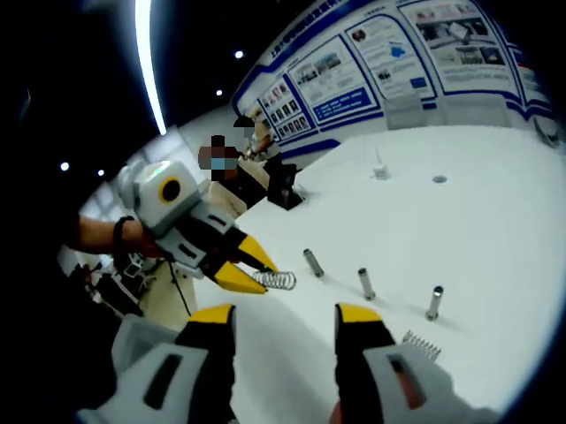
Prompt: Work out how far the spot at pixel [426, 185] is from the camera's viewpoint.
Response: ~337 mm

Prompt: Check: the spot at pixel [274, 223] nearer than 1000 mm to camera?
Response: yes

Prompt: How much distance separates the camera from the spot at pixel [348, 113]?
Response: ~2109 mm

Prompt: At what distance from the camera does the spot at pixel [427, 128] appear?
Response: ~630 mm

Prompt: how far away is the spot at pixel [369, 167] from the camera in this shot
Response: ~574 mm

